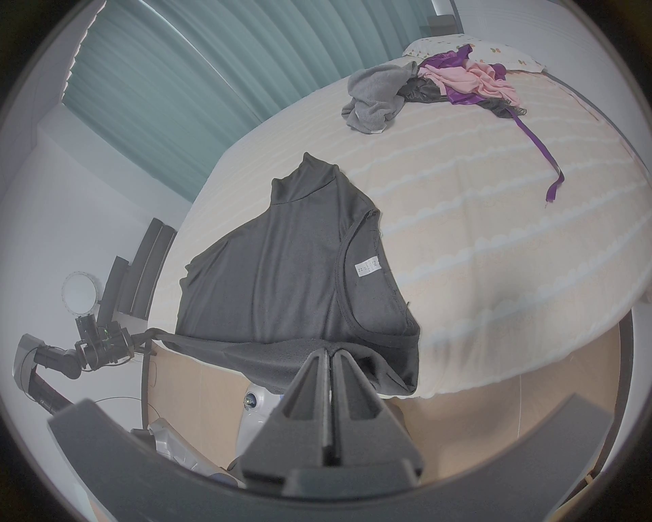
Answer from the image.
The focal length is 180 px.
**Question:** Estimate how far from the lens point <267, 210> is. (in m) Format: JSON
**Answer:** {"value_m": 0.397}

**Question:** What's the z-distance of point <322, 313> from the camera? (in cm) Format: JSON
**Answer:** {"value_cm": 22.7}

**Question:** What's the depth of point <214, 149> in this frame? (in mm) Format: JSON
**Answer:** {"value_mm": 1486}

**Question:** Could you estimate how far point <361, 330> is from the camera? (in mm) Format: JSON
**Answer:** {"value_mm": 195}

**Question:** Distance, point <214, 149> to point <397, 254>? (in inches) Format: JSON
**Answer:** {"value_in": 84.8}

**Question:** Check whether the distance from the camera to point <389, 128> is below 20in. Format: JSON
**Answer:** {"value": true}

